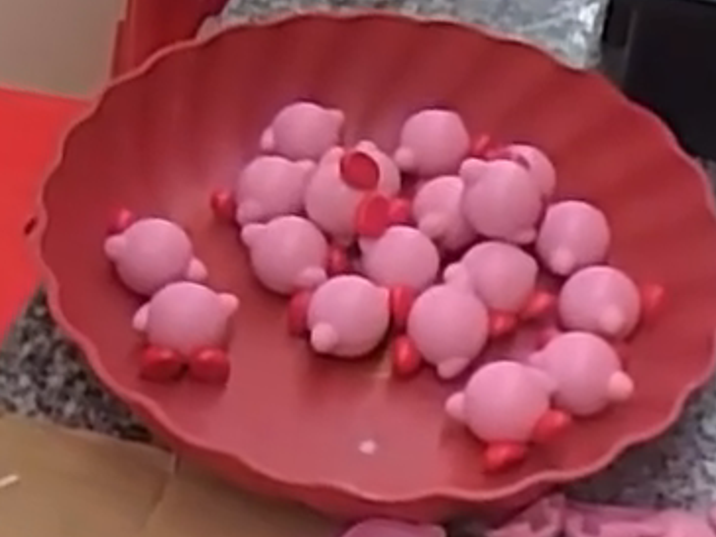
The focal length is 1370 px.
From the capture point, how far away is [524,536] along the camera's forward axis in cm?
43.6

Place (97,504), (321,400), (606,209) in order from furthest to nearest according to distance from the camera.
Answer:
(606,209) > (321,400) > (97,504)

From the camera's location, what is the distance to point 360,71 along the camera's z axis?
55.9 centimetres

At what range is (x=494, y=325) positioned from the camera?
501 millimetres

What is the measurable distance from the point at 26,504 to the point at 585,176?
25.1 cm

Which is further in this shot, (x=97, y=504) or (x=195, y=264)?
(x=195, y=264)

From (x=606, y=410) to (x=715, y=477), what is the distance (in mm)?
46

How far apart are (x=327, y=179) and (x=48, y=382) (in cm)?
12.5

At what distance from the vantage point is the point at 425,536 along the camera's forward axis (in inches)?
16.91

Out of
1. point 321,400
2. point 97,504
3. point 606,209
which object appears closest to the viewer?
point 97,504

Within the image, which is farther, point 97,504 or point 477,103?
point 477,103

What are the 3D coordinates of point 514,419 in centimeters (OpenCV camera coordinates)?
(5.2, 5.1, 46.2)

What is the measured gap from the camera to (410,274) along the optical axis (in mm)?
505

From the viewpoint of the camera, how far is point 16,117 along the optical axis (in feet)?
3.039

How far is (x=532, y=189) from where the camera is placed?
507mm

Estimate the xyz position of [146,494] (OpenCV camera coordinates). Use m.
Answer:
(-0.069, 0.074, 0.444)

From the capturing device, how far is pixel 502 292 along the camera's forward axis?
505 mm

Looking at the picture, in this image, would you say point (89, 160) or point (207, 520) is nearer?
point (207, 520)

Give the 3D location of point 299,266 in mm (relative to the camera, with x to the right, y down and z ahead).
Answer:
(-21, -1, 503)

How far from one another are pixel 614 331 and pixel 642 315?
0.055ft

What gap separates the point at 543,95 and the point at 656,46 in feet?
0.153

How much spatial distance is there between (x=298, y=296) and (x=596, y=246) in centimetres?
11.5

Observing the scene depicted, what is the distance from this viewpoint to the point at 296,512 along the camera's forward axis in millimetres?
440
